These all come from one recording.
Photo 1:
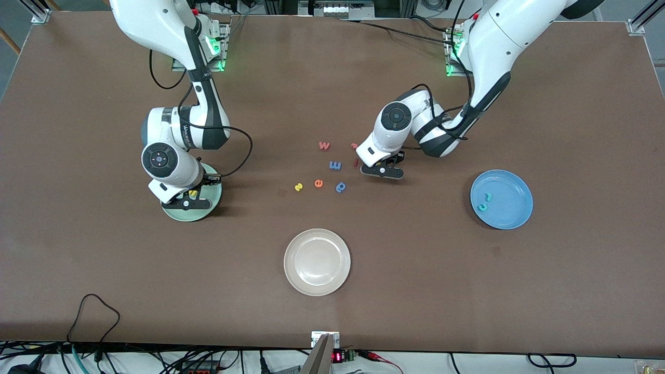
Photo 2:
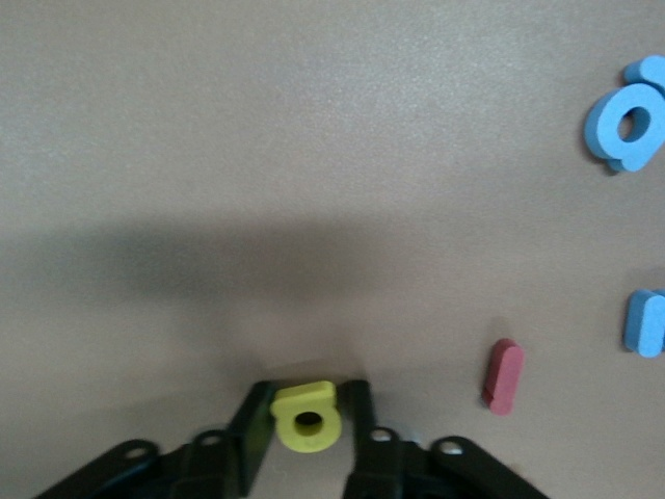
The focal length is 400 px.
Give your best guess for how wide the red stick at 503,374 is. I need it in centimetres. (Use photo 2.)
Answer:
Close to 1.2 cm.
